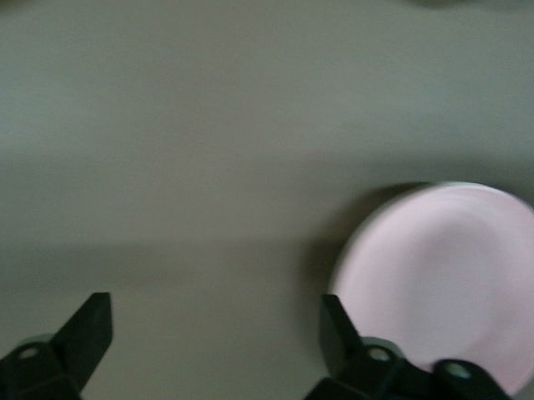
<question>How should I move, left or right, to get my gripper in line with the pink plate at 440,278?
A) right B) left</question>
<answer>A</answer>
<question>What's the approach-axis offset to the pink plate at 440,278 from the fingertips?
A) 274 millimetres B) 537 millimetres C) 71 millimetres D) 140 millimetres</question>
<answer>D</answer>
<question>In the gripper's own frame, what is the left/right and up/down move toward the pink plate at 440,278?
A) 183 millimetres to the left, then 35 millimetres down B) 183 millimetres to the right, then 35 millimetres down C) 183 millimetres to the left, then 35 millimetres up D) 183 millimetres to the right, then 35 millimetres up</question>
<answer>B</answer>
